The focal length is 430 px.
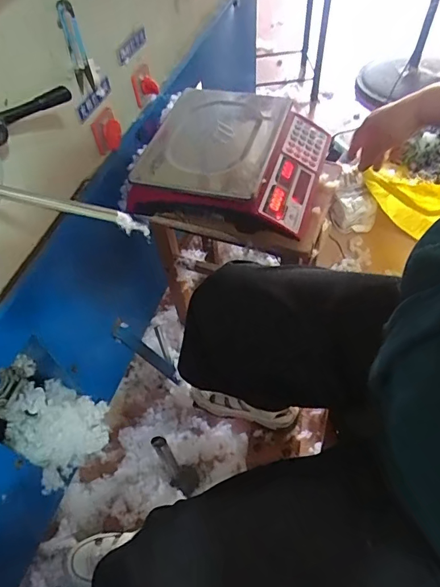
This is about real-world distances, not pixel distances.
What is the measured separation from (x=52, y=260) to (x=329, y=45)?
140.4 cm

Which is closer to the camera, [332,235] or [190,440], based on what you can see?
[190,440]

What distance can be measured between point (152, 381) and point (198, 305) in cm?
47.4

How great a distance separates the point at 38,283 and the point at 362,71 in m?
1.546

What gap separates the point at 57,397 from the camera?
0.789m

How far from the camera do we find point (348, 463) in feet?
1.555

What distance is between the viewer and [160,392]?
1.084m

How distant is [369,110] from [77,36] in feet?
4.701

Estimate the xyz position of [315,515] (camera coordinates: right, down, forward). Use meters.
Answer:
(0.098, 0.227, 0.441)

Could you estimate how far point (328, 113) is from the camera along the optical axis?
70.89 inches

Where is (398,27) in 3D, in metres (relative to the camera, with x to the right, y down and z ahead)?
(0.666, -0.995, 1.604)

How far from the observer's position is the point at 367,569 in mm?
401

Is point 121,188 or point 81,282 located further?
point 81,282

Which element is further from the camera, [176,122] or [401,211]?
[401,211]

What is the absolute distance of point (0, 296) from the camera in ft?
1.905

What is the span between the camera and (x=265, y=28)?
204.8 cm

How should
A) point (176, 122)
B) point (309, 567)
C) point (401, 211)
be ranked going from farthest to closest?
point (401, 211) → point (176, 122) → point (309, 567)

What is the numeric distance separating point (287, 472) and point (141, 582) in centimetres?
19.2

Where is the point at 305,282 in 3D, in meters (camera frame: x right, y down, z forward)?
(0.112, -0.014, 0.565)

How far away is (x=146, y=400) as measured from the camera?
107.5 cm

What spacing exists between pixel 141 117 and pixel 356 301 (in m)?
0.559

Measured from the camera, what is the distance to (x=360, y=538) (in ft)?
1.372

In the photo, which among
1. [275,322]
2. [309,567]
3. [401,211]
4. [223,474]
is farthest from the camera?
[401,211]
